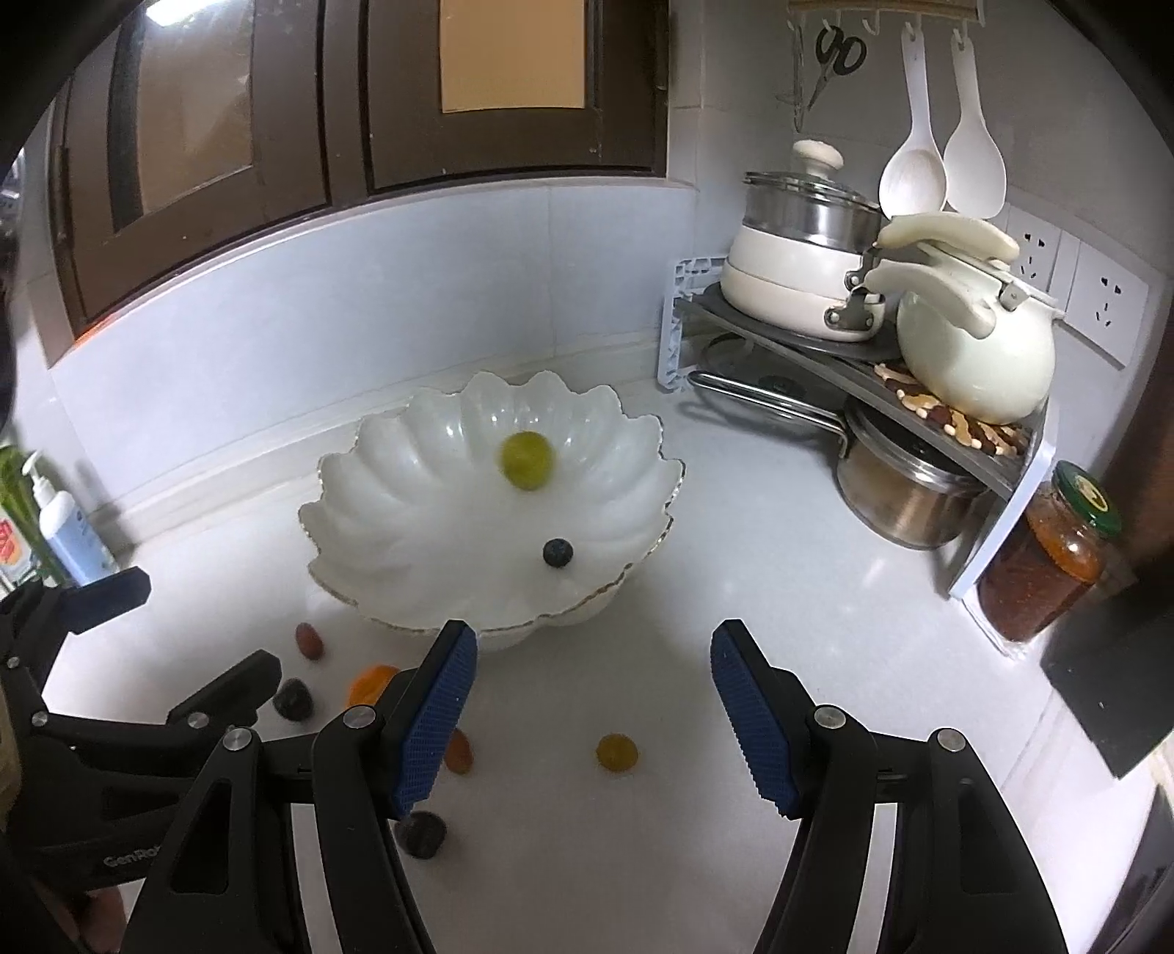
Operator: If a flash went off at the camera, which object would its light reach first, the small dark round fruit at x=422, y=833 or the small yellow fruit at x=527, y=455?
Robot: the small dark round fruit
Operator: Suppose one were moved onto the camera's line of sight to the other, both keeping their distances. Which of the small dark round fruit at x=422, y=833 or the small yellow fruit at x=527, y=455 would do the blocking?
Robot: the small dark round fruit
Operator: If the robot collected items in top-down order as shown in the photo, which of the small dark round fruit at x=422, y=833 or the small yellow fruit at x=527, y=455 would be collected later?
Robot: the small dark round fruit
